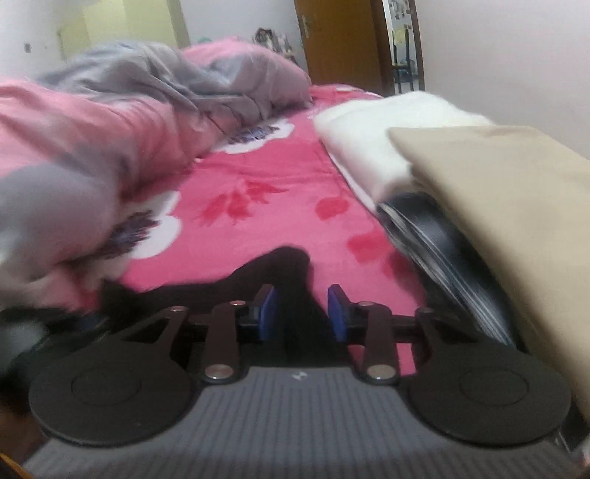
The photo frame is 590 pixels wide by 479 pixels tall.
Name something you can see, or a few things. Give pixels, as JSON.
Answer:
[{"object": "black garment", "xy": [291, 273]}]

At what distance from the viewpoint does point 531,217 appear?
8.8 centimetres

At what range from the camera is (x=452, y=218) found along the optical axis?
13.5 cm

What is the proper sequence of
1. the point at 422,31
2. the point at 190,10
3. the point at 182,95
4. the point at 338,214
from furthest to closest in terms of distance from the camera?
1. the point at 190,10
2. the point at 422,31
3. the point at 182,95
4. the point at 338,214

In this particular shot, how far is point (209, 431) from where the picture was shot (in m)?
0.04

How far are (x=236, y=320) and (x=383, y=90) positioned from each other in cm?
262.0

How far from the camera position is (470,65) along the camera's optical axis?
103.5 cm

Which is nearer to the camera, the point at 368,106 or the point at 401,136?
the point at 401,136

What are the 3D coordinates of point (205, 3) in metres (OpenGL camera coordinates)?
(-0.848, 2.019, -1.718)

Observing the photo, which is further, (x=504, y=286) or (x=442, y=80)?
(x=442, y=80)

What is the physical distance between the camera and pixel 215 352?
64 millimetres

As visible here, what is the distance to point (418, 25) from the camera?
1317 mm

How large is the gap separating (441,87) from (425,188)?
169.0cm

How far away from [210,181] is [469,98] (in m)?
1.43

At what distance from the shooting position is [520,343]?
0.08 m

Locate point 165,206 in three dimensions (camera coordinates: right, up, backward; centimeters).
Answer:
(-22.9, 4.1, -42.5)

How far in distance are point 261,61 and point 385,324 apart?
65.9cm

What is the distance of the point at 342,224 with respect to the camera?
0.951 ft
